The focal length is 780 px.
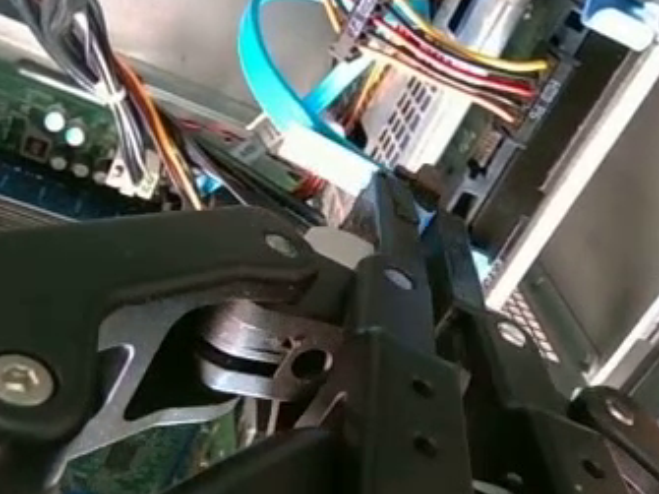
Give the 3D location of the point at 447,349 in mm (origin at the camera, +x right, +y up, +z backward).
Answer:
(19, -17, -126)

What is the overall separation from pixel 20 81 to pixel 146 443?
0.204 m

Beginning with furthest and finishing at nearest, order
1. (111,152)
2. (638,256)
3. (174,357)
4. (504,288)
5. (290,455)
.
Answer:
1. (111,152)
2. (638,256)
3. (504,288)
4. (174,357)
5. (290,455)

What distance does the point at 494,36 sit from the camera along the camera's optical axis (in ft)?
0.648

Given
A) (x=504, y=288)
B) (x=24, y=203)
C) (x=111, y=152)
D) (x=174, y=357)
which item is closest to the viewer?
(x=174, y=357)

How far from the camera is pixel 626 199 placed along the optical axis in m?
0.286

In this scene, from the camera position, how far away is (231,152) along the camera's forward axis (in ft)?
0.992

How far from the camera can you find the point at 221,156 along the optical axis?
0.296m

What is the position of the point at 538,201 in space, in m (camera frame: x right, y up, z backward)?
(0.058, 0.012, -0.216)

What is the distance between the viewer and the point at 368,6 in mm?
183

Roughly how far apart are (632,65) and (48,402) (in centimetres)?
17.7

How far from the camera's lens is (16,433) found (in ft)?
0.219

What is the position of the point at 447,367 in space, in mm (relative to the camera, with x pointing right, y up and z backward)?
(15, -15, -99)

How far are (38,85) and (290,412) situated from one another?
0.255 meters

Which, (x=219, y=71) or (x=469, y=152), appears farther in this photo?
(x=219, y=71)

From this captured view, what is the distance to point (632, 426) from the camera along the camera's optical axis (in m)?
0.115

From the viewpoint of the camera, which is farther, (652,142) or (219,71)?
(219,71)

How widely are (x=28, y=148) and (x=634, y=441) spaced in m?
0.281

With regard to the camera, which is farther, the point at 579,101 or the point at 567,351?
the point at 567,351

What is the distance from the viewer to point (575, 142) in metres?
0.208

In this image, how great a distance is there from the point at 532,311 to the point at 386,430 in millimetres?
233

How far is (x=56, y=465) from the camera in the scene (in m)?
0.071

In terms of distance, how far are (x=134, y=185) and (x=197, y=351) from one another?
0.220m
